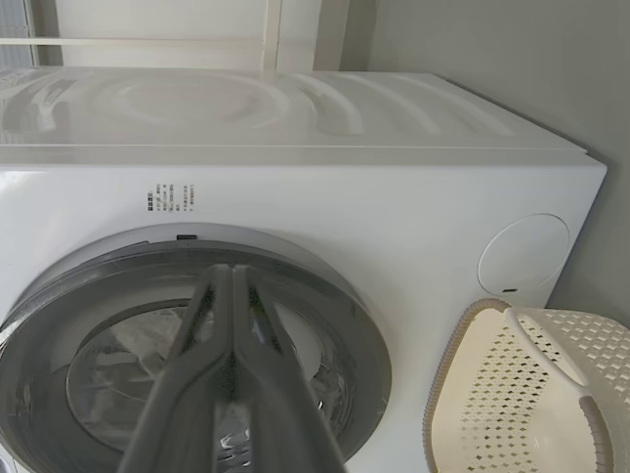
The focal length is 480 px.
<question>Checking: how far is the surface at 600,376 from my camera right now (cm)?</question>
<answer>Around 44.2 cm</answer>
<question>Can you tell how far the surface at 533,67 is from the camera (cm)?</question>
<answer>Around 65.3 cm</answer>
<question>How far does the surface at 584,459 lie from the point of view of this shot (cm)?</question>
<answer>Around 62.4 cm</answer>
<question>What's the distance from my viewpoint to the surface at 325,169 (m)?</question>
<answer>Around 0.457 m</answer>
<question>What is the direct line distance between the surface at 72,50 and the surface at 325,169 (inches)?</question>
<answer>Around 34.0 in</answer>
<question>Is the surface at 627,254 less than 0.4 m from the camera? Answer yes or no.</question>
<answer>No</answer>
